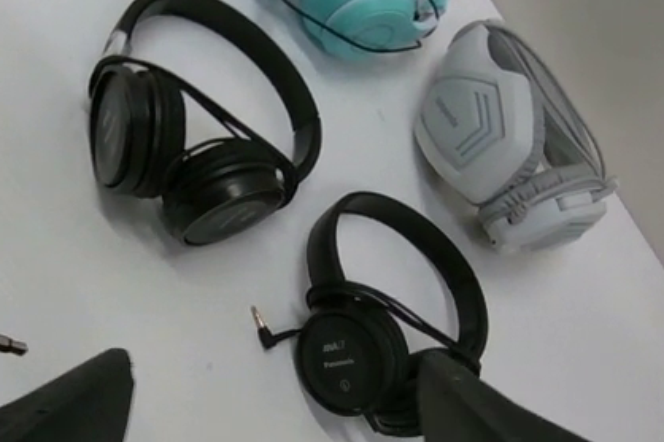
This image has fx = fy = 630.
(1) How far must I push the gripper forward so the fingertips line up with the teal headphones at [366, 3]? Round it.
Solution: Approx. 34 centimetres
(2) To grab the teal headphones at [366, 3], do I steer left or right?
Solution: Right
